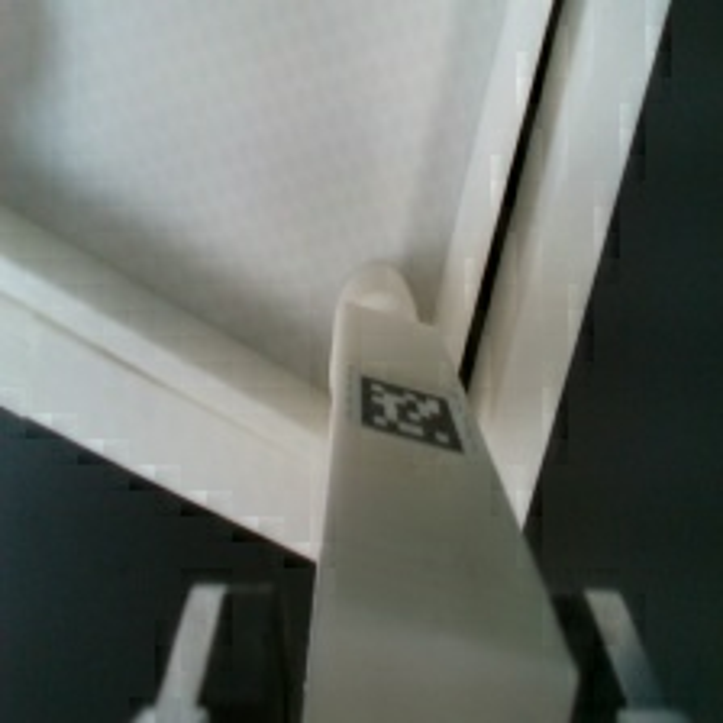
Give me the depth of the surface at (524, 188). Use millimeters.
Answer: 179
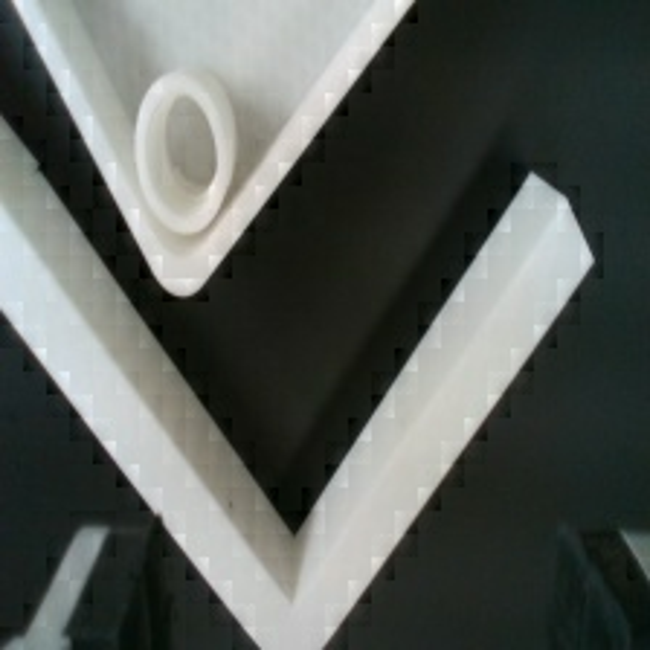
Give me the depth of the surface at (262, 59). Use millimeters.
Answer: 188
